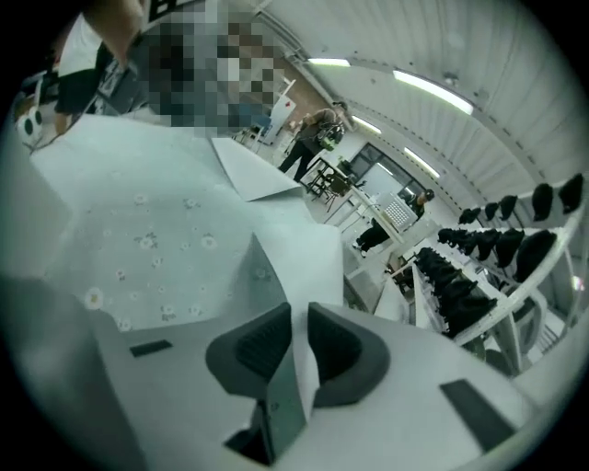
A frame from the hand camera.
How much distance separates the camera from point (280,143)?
414.7 cm
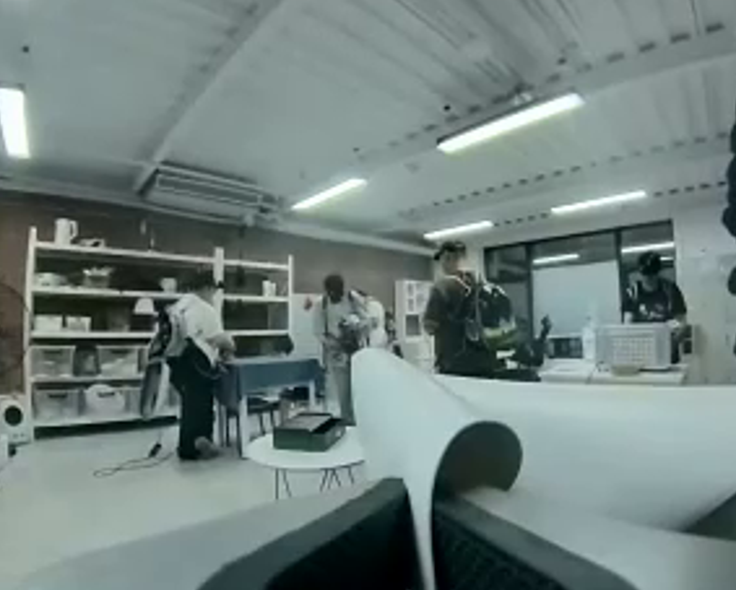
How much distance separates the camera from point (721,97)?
237.3 cm
